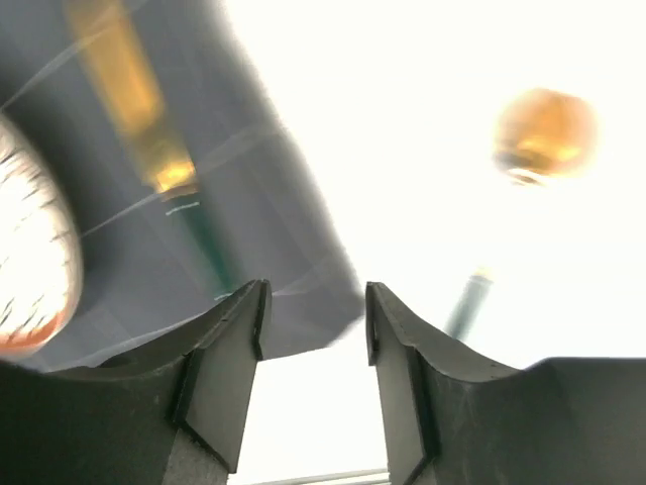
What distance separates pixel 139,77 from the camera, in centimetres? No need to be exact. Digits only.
21

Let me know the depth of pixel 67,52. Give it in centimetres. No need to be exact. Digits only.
21

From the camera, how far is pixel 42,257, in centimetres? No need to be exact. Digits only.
26

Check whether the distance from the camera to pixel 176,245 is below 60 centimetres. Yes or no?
yes

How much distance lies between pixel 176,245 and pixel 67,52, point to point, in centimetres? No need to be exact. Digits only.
12

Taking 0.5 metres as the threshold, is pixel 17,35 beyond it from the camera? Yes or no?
no

